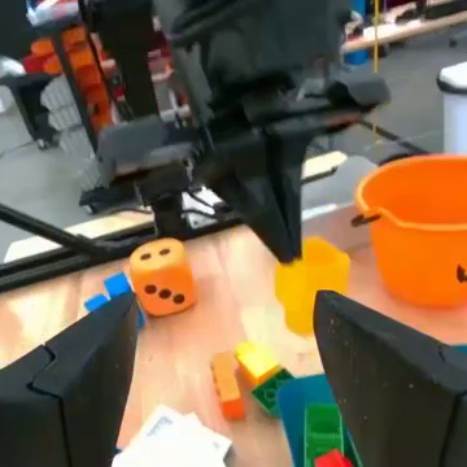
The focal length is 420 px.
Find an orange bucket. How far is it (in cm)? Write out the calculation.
Location: (443, 203)
Edges: (441, 156), (447, 305)
Size in pixels = sqrt((447 - 441)^2 + (305 - 156)^2) = 149 px
Physical size: about 17.8 cm
Distance from the camera = focal length * physical size / size in pixels = 420 * 17.8 / 149 = 50.2 cm
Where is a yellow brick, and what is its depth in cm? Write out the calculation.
Location: (254, 357)
Edges: (241, 369), (268, 352)
Size in pixels = sqrt((268 - 241)^2 + (369 - 352)^2) = 32 px
Physical size: about 3.5 cm
Distance from the camera = focal length * physical size / size in pixels = 420 * 3.5 / 32 = 45.9 cm
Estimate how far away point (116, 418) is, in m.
0.085
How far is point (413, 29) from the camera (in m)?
2.003
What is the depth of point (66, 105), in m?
2.622
